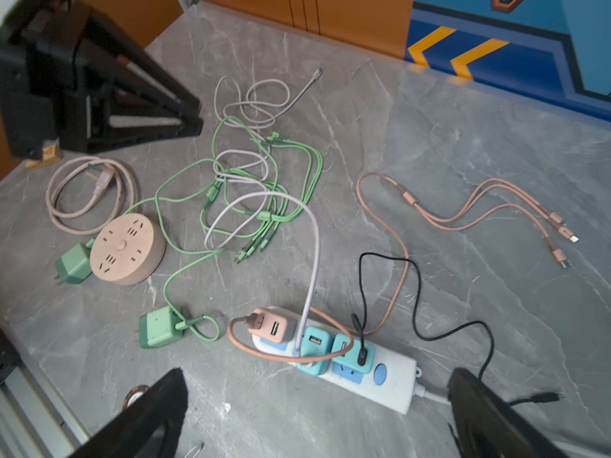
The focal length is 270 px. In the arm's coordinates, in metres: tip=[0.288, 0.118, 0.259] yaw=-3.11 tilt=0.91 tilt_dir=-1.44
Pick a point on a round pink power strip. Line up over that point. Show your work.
Round pink power strip: at (129, 244)
Where the gripper would land: (344, 373)
Offset right in the picture ≈ -0.311 m
Offset up in the picture ≈ 0.156 m
Picture right, in the arm's axes = (cos(yaw), sin(yaw)) = (cos(-3.11), sin(-3.11)) = (-1.000, -0.032)
Picture up, in the arm's axes = (-sin(yaw), cos(yaw)) = (0.032, -1.000)
Move = offset right · picture right + offset up · picture up = -0.311 · (-1.000, -0.032) + 0.156 · (0.032, -1.000) = (0.316, -0.146) m
Target = tip + move = (0.288, 0.118) + (0.316, -0.146) = (0.604, -0.028) m
Length of the move = √(0.316² + (-0.146)²) = 0.348 m
Lined up already (within 0.02 m)? 0.348 ≥ 0.02, so no
